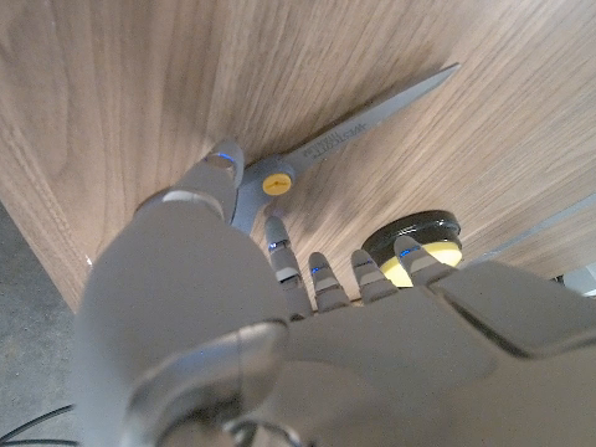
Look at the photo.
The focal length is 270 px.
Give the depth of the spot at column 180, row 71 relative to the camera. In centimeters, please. 11.3
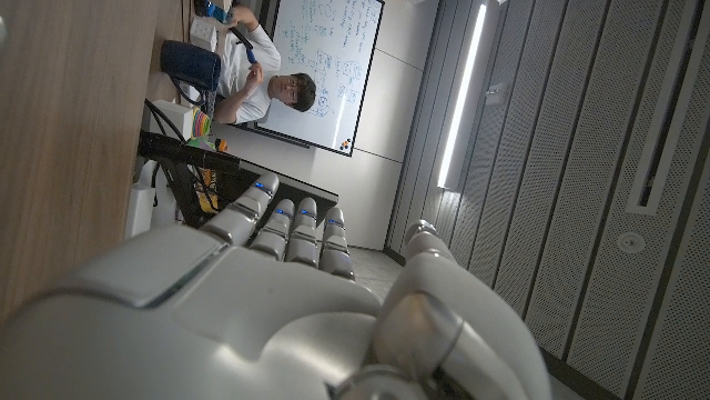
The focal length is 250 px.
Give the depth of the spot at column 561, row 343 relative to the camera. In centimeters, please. 112.1
